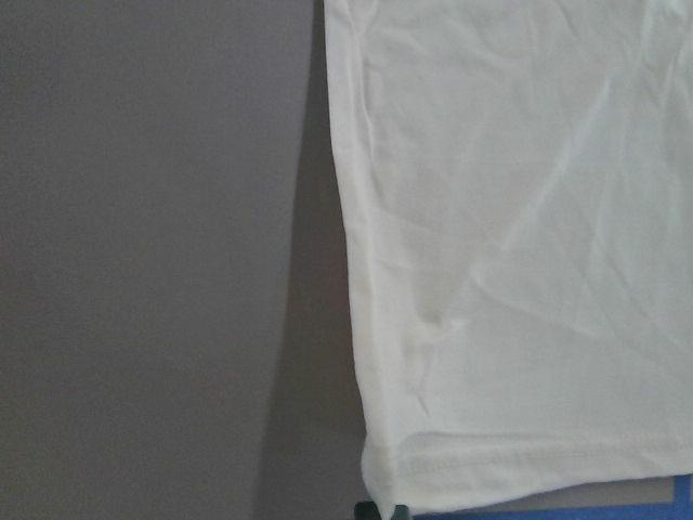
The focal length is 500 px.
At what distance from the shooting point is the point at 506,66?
21.9 centimetres

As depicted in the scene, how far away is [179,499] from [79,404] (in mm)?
49

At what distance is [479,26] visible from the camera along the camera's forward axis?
0.214m

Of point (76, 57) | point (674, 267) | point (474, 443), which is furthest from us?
point (674, 267)

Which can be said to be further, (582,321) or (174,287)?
(582,321)

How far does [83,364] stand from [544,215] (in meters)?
0.192

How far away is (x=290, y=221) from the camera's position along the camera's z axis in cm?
19.5

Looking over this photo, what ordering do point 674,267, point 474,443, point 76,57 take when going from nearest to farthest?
point 76,57, point 474,443, point 674,267

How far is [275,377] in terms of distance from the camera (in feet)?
0.626

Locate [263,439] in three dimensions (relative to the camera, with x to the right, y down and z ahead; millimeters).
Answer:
(-31, 66, 188)

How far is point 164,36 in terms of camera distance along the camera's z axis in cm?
18.7

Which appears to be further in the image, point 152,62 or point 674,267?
point 674,267

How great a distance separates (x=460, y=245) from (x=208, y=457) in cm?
12.8

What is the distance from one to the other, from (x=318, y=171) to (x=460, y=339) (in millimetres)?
90

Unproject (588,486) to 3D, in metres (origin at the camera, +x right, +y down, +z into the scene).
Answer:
(0.106, 0.098, 0.221)

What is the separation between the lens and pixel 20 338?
171 millimetres

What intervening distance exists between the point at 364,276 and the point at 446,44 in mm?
104

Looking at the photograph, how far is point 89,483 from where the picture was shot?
17.3cm

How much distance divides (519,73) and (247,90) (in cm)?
11.8

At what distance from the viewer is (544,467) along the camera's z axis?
215mm

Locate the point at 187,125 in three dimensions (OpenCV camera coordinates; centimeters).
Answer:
(-5.9, -5.1, 18.8)

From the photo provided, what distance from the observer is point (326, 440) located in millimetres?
194
